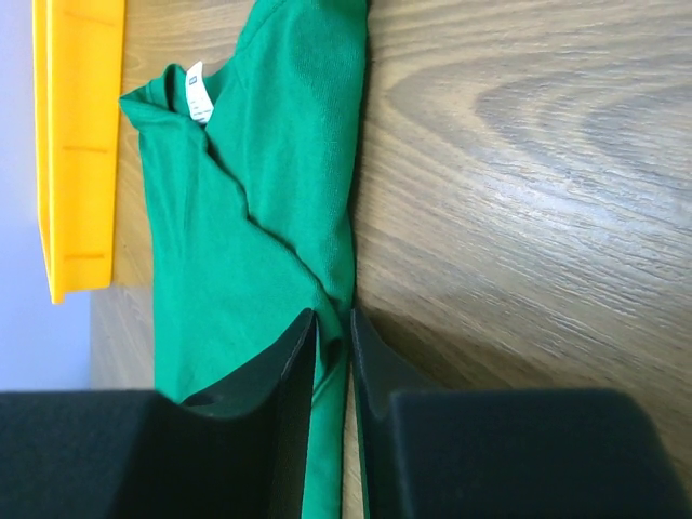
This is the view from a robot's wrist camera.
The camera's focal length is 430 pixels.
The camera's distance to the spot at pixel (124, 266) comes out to 46 centimetres.
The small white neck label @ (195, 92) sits 23 centimetres from the camera.
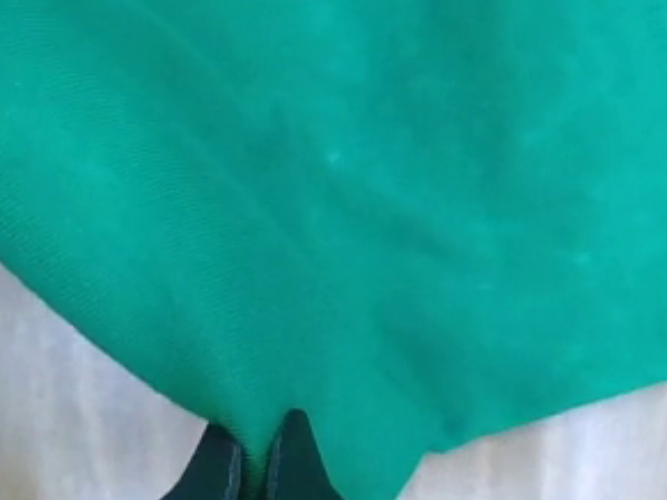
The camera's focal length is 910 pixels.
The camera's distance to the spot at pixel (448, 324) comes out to 21 centimetres.
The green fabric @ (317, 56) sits 21 centimetres from the camera.
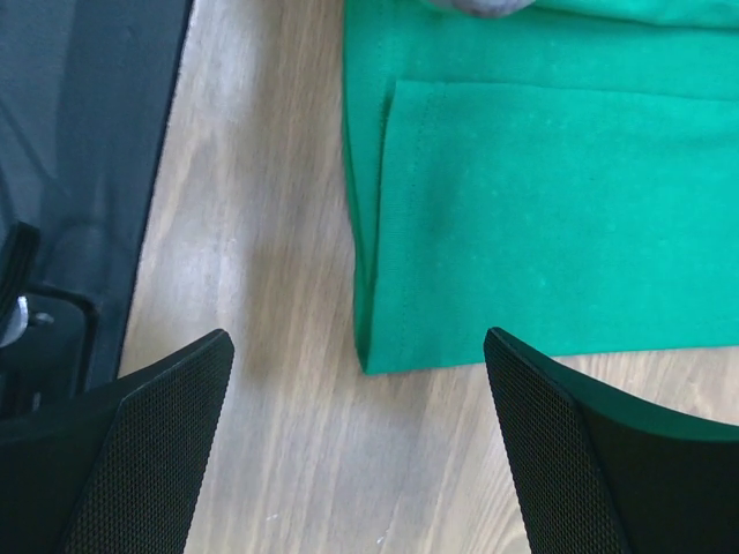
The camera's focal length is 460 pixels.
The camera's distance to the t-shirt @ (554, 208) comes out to 19 centimetres.
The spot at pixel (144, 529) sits 9 centimetres from the camera.
